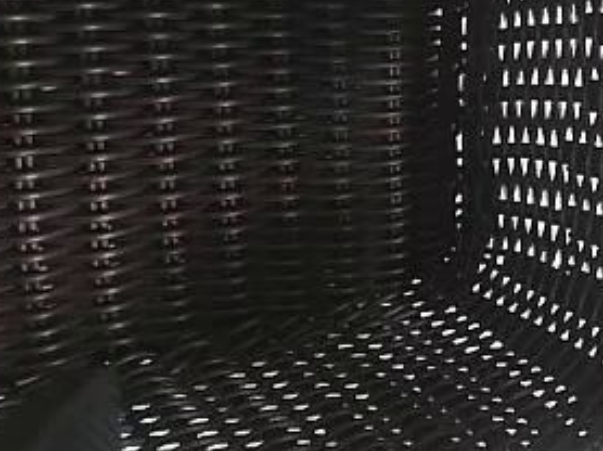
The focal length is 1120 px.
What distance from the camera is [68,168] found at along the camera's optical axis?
29.9cm

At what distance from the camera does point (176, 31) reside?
0.308 meters

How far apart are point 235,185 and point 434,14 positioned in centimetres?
8.8

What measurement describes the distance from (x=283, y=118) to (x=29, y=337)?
0.309ft

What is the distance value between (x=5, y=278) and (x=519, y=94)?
0.163 m

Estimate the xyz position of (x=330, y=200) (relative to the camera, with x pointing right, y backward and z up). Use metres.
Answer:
(0.009, -0.350, 0.008)

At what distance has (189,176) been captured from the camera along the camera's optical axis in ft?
1.047

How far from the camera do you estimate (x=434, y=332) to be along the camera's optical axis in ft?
1.144

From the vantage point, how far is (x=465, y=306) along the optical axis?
1.192 ft

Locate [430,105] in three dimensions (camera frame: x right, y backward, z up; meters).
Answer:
(0.042, -0.364, 0.040)

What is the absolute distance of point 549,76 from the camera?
1.106 feet

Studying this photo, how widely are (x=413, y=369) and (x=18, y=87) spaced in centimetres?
13.6

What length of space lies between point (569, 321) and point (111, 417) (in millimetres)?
254

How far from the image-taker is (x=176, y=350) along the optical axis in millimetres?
325

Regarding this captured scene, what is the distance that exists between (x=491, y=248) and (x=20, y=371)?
6.04 inches

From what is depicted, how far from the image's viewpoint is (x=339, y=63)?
1.115ft

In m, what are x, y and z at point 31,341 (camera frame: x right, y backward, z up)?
(-0.070, -0.304, -0.030)

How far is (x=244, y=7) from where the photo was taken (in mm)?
317
